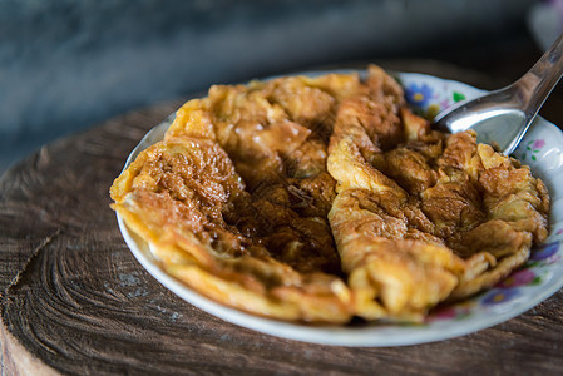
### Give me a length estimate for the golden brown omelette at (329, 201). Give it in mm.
About 175 millimeters.

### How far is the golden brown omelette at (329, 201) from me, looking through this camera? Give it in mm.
About 356 millimeters.

